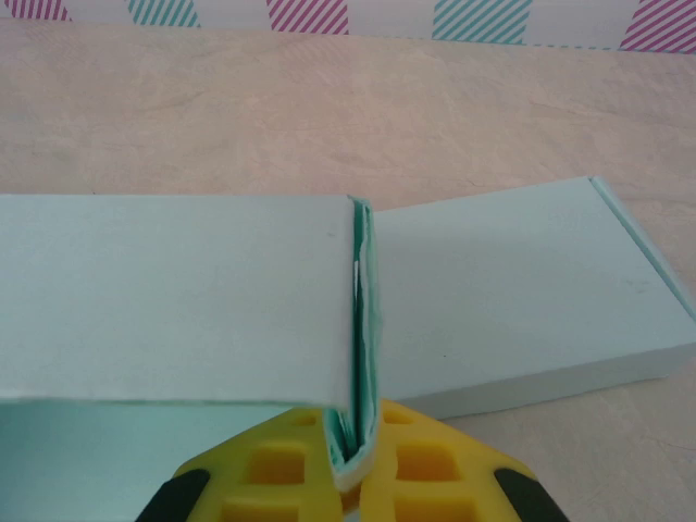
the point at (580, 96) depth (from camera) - 34.6cm
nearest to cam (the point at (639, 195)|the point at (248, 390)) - the point at (248, 390)
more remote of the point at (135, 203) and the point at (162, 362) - the point at (135, 203)
